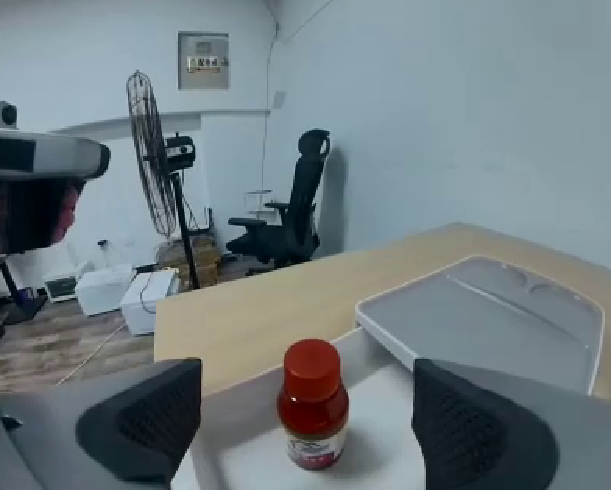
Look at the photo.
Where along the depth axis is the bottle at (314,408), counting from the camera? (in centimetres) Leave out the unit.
12
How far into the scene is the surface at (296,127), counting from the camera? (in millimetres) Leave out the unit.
1874
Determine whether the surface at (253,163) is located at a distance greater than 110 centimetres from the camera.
Yes
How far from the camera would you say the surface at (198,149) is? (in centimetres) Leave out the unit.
197
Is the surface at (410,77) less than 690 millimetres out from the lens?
No
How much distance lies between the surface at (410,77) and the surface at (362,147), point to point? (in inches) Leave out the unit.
19
